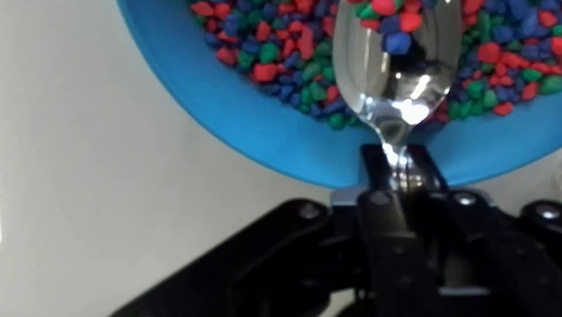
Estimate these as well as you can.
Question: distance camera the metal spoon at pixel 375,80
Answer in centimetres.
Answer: That's 16.2 centimetres.

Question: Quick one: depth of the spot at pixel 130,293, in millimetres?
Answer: Depth: 369 millimetres.

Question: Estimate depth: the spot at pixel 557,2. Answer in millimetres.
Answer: It's about 158 millimetres away.

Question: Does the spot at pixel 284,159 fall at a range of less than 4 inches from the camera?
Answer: Nope

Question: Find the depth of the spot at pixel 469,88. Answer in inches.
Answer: I'd say 7.3 inches.

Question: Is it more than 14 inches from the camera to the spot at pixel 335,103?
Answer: Nope

